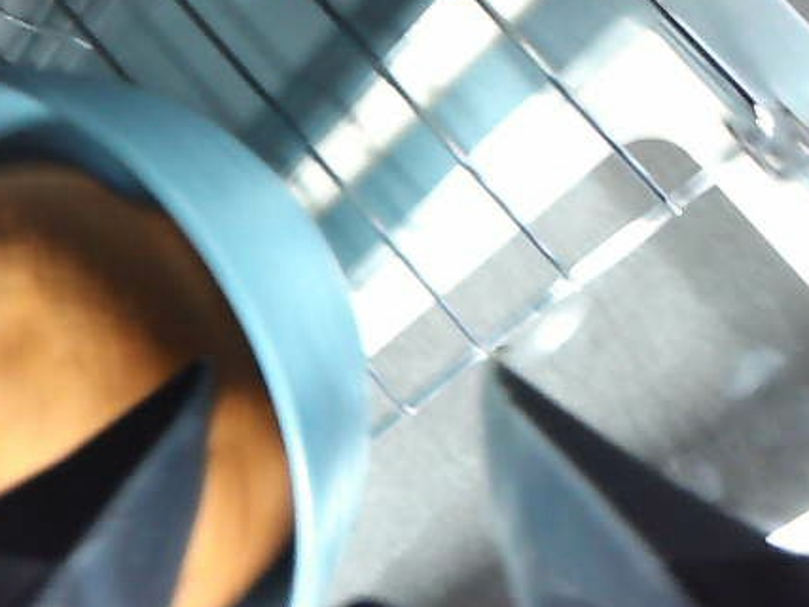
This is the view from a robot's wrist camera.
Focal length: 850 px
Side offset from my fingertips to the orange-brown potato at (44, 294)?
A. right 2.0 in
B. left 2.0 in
B
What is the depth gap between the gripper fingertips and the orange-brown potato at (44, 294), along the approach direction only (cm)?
0.8 cm
